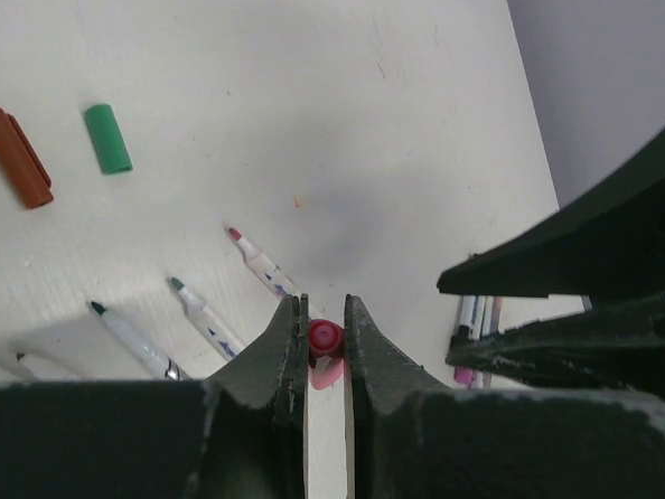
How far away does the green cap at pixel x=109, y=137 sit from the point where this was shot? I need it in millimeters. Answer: around 198 millimeters
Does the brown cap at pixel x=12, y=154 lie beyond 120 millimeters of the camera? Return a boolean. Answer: true
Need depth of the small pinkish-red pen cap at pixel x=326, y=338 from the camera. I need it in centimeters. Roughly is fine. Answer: around 13 centimeters
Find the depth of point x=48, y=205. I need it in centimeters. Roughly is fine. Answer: around 19 centimeters
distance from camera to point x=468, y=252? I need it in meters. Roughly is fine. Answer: around 0.40 meters
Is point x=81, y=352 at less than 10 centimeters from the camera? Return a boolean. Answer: false
